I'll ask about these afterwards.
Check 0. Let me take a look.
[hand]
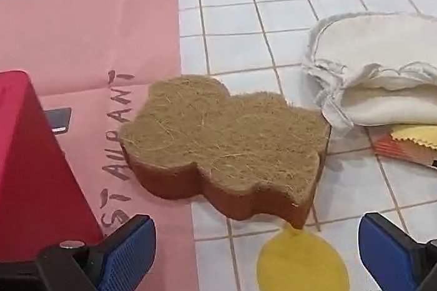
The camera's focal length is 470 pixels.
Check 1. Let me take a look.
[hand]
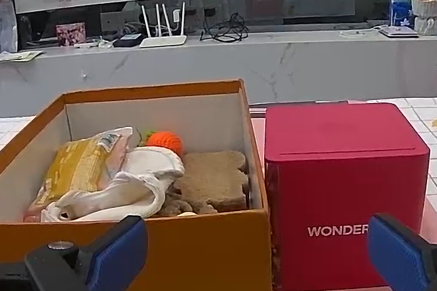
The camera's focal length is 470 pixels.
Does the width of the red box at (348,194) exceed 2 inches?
yes
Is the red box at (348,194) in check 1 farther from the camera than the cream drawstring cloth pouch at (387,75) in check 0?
yes
